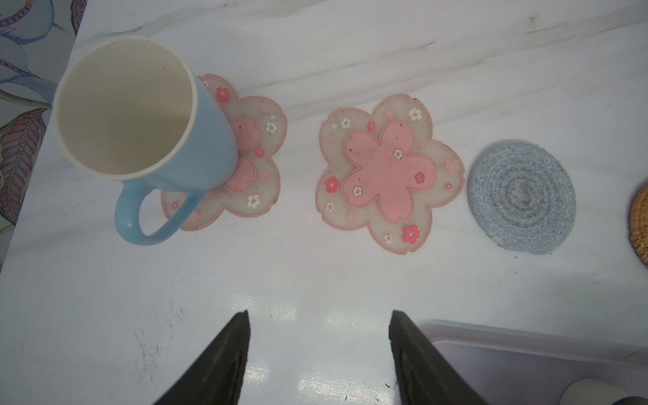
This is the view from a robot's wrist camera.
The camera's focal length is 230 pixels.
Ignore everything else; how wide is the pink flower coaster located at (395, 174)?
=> 5.9 in
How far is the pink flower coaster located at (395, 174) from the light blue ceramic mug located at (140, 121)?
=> 8.9 in
